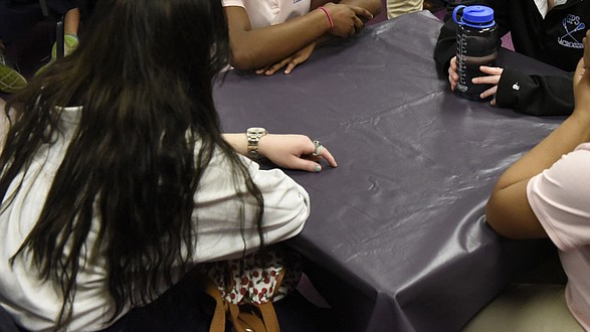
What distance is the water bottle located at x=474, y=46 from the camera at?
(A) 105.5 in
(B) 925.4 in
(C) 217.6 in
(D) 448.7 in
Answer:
A
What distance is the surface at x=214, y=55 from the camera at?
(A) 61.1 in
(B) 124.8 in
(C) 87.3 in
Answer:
C
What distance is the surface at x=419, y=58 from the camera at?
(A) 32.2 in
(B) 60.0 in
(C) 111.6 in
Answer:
C
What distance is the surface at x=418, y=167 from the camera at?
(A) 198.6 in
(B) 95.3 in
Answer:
B
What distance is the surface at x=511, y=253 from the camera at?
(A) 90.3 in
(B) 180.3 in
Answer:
A
